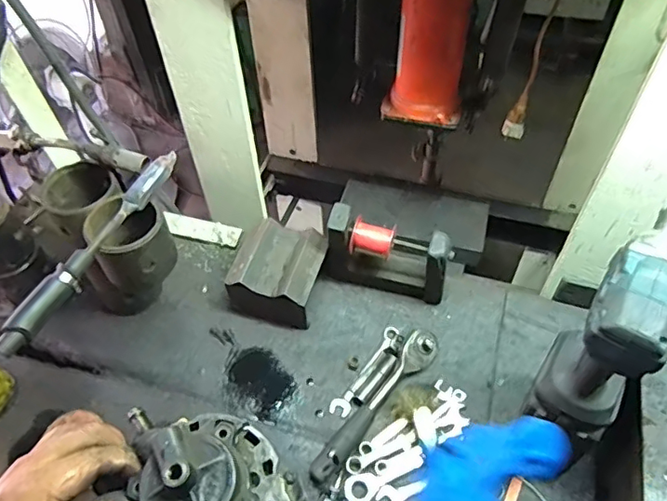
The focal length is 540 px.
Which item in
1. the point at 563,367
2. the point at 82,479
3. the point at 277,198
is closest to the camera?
the point at 82,479

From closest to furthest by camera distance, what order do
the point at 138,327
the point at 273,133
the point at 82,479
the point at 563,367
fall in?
the point at 82,479 → the point at 563,367 → the point at 138,327 → the point at 273,133

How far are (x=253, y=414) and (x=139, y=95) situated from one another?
7.014 ft

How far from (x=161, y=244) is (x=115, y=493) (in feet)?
0.990

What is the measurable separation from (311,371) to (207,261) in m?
0.260

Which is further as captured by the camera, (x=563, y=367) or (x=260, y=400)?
(x=260, y=400)

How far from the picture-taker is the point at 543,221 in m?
1.229

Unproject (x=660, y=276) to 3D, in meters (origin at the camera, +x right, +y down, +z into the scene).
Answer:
(0.254, 0.020, 0.425)

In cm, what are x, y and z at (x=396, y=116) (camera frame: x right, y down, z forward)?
(10.5, -22.3, 90.2)

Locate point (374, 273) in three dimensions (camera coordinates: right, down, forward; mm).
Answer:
(61, 34, 810)

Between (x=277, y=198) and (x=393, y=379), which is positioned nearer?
(x=393, y=379)

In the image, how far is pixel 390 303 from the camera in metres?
0.817

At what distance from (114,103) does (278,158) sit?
149.5 cm

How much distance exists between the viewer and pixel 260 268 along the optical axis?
2.470ft

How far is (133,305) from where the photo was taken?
810mm

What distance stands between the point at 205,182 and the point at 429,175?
79.7 cm

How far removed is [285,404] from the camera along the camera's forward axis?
2.372 ft

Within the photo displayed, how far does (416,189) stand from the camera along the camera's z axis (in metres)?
1.193

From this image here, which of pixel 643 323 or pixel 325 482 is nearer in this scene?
pixel 643 323

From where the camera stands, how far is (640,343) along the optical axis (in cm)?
39.8

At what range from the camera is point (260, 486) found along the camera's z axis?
40.5 centimetres

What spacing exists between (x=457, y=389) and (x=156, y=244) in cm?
43.1

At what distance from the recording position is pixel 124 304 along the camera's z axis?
0.779m
